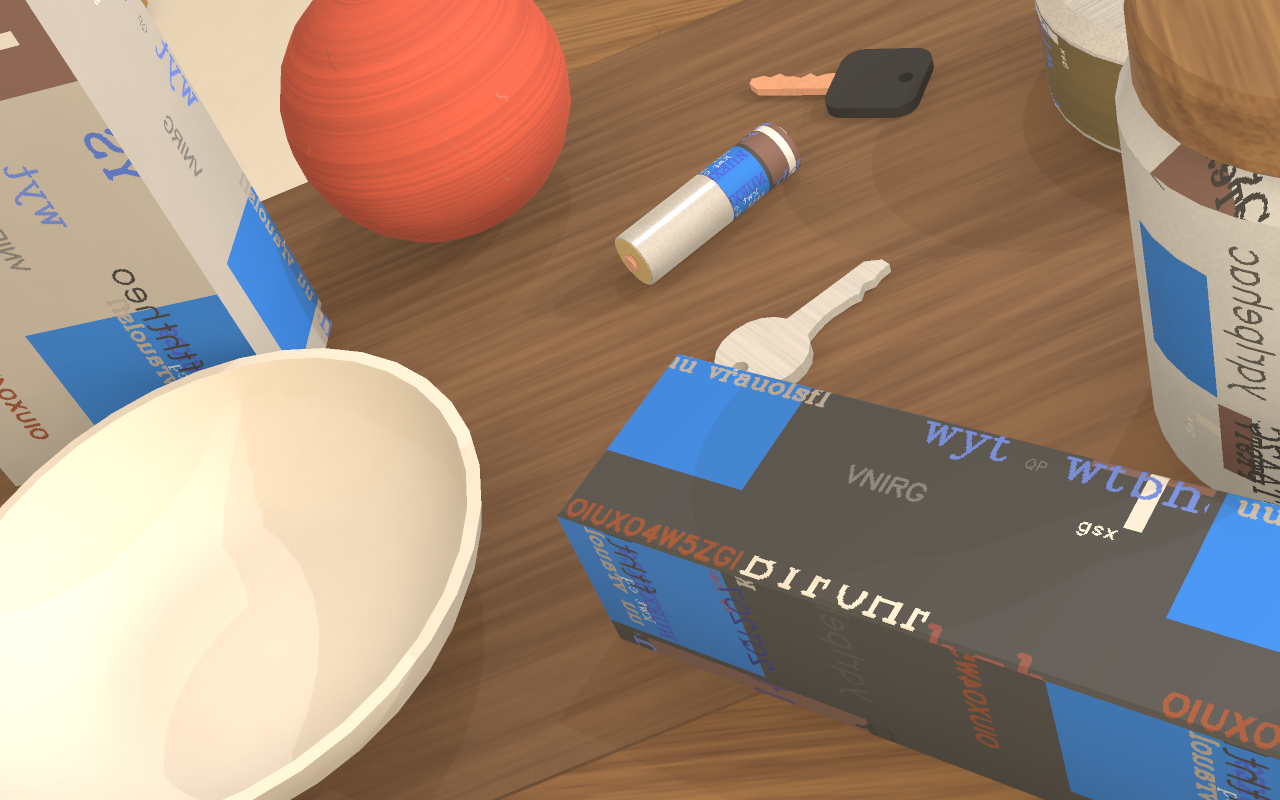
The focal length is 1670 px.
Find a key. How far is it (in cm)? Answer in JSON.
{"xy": [795, 333], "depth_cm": 37.5}
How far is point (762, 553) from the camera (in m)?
0.286
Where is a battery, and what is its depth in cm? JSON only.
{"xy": [708, 202], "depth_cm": 40.4}
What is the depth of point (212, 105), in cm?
243.7
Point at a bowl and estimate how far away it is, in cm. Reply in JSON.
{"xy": [232, 580], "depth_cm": 37.5}
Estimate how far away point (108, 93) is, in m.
0.346
